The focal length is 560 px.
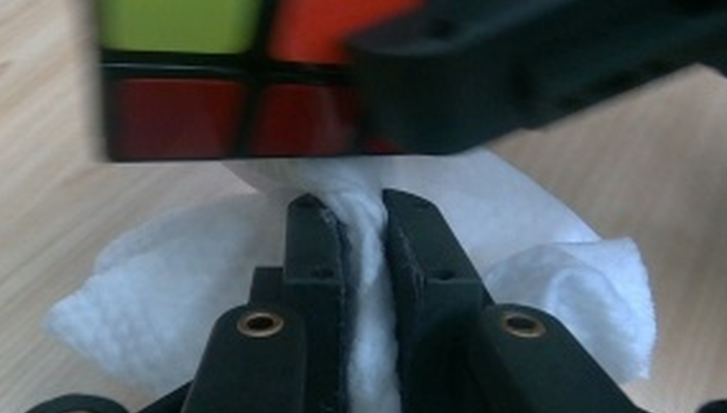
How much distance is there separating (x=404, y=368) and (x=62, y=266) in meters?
0.136

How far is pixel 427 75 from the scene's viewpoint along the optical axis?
2.51 inches

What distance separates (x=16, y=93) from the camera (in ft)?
0.645

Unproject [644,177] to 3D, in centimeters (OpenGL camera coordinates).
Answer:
(11.1, 1.1, -23.3)

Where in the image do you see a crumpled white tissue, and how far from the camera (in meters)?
[557, 284], 0.095 meters

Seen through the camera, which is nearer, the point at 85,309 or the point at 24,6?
the point at 85,309

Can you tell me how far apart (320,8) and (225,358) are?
0.136 ft

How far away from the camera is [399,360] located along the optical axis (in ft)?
0.276

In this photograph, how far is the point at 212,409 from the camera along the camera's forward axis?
0.056 meters

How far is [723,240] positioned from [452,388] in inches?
7.51

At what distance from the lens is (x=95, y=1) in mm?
54

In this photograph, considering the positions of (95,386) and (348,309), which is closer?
(348,309)

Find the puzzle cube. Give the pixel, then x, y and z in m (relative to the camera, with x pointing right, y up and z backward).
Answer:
(223, 34), at (-0.016, 0.019, -0.061)

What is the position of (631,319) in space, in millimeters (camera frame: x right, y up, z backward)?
(43, -18, -93)

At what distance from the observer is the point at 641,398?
187 mm

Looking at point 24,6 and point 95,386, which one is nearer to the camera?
point 95,386

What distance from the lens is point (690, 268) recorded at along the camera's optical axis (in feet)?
0.708

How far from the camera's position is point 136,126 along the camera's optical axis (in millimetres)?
66

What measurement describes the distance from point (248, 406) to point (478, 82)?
4.4 centimetres
